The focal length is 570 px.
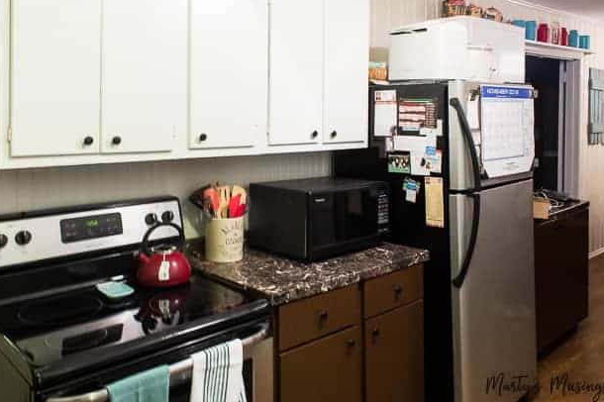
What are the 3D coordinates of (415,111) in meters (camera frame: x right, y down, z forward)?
(0.49, -0.39, 2.45)

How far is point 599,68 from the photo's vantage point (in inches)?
216

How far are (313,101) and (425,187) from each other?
24.0 inches

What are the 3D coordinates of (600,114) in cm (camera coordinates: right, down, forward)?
(288, -84, 545)

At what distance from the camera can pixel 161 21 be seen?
6.08 feet

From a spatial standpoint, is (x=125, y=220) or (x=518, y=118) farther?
(x=518, y=118)

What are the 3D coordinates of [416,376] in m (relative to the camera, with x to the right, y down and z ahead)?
(0.49, 0.75, 2.43)

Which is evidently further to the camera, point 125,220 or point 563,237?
point 563,237

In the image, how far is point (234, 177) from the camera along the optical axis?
251cm

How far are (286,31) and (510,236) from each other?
142 centimetres

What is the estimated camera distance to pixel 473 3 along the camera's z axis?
3935mm

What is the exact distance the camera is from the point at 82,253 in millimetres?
1956

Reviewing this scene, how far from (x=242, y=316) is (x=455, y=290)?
1103mm

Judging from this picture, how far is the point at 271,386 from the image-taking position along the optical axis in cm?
181

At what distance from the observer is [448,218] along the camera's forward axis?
2.40m

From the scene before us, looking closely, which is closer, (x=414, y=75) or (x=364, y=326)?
(x=364, y=326)

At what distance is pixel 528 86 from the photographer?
2.74m

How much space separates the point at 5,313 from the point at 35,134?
0.56m

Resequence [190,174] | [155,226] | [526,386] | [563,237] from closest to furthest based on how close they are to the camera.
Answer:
[155,226] < [190,174] < [526,386] < [563,237]

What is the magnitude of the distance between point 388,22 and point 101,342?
2.41 m

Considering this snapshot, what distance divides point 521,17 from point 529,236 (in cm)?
237

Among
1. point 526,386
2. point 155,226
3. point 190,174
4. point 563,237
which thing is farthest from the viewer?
point 563,237

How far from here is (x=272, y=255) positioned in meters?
2.32
